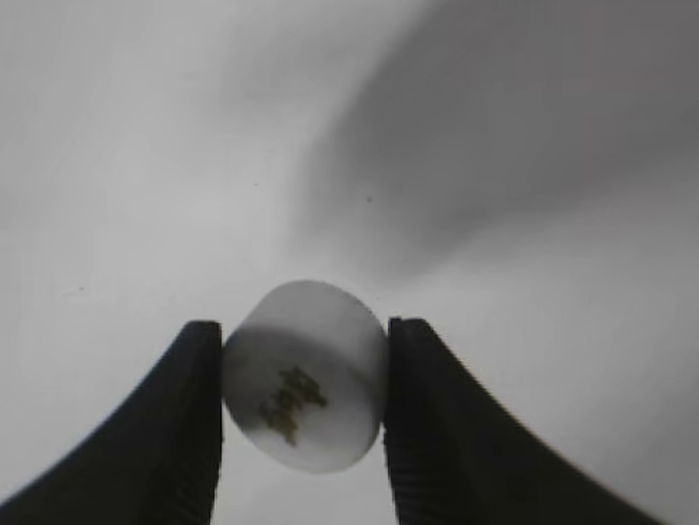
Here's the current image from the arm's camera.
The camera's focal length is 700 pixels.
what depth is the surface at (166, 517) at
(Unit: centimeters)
about 7.4 cm
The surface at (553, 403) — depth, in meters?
about 0.161 m
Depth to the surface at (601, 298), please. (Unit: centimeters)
about 14.7 cm
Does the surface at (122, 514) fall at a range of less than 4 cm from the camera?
no
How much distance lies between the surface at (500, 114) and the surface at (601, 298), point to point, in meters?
about 0.044 m
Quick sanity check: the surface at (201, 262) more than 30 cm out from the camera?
no
